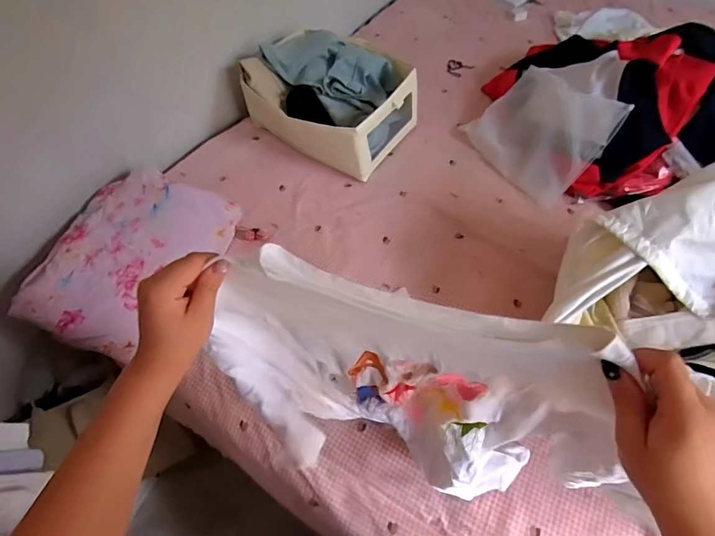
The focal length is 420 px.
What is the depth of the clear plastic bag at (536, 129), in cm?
102.9
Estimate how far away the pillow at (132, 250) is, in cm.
87.4
